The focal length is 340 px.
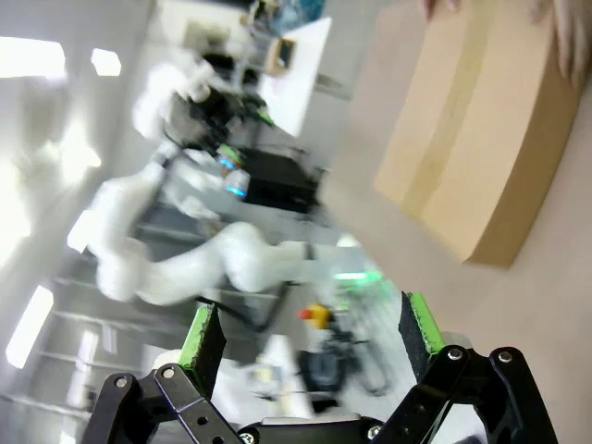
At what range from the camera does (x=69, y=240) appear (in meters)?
3.040

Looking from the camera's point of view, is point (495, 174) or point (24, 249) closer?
point (495, 174)

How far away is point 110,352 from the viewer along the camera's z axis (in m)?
2.559

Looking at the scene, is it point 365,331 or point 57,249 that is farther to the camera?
point 57,249

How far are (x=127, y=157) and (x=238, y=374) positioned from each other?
425.1 cm

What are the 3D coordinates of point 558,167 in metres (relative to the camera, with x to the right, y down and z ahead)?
(0.339, -0.075, 0.338)

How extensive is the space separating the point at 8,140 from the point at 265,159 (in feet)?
6.945

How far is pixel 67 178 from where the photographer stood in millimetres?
2675

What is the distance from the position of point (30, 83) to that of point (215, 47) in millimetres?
3048

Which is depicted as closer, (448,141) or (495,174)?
(495,174)

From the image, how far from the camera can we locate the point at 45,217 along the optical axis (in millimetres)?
2352

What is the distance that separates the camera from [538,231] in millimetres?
361

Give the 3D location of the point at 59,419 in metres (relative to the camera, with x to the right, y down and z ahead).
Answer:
(-1.915, 1.570, 1.932)

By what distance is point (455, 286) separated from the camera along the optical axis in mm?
486

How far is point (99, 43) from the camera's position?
8.103 feet

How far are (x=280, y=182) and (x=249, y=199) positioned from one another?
0.890 feet

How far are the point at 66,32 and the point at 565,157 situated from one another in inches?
112.48

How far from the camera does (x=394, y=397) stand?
2.398ft

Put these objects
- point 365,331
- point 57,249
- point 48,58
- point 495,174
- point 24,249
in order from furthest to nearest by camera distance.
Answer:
point 57,249 → point 24,249 → point 48,58 → point 365,331 → point 495,174

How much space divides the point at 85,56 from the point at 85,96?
426 mm

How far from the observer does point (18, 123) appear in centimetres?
159.5

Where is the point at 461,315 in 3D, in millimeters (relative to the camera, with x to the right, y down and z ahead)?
(253, 137, 463)

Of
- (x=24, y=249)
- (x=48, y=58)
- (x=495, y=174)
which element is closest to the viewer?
(x=495, y=174)
